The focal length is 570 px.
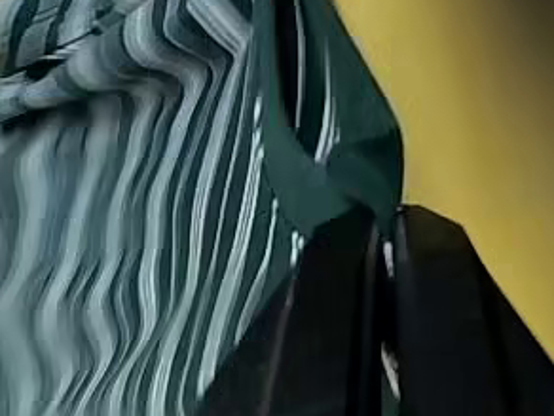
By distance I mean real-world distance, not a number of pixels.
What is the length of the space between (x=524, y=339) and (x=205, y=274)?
0.173 meters

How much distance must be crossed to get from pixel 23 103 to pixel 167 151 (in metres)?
0.112

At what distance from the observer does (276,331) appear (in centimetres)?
6.8

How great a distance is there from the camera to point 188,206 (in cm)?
23.7

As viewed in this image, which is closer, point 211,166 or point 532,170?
point 532,170

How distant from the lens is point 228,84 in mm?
228

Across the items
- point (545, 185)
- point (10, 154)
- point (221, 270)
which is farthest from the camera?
point (10, 154)

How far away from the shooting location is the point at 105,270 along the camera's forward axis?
266mm

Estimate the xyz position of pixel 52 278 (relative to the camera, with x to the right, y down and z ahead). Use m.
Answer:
(-0.101, 0.031, 0.288)

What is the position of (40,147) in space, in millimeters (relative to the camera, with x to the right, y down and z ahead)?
(-115, -31, 307)

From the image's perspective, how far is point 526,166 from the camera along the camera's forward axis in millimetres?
169

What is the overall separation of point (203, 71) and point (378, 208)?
16.6 centimetres

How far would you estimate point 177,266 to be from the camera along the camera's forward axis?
0.778 ft

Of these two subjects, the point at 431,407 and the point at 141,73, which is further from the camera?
the point at 141,73

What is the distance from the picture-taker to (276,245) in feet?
0.667

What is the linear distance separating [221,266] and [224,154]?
43mm

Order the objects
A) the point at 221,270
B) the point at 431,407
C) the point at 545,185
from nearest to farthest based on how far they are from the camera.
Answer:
1. the point at 431,407
2. the point at 545,185
3. the point at 221,270

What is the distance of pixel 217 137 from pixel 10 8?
0.189 metres

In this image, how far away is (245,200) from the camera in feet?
0.710

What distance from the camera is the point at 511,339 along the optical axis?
62mm

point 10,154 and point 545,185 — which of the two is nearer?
point 545,185

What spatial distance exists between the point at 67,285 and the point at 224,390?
232mm

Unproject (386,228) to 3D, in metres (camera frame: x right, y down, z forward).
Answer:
(0.016, 0.003, 0.085)
